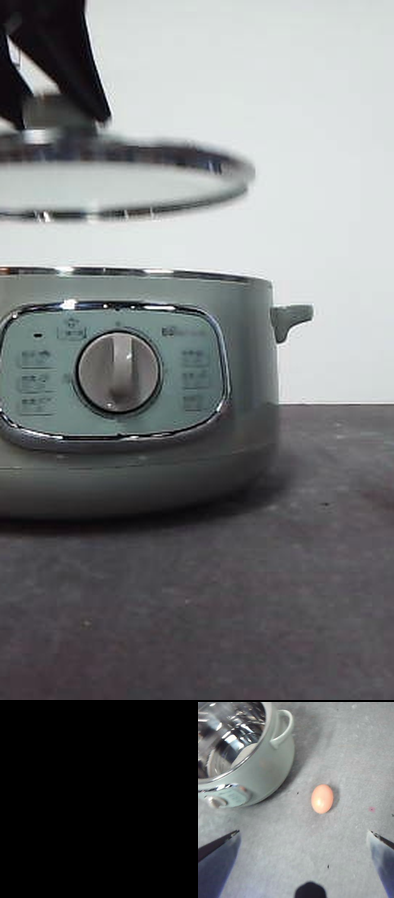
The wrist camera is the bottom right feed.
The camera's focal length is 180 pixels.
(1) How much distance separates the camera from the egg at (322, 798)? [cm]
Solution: 34.1 centimeters
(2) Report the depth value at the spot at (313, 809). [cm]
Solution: 37.9 centimeters
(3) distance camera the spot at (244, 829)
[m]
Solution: 0.419 meters
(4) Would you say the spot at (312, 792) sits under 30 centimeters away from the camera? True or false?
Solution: False
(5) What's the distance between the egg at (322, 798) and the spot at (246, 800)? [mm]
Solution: 149 millimeters
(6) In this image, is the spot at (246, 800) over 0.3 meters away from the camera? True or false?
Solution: True
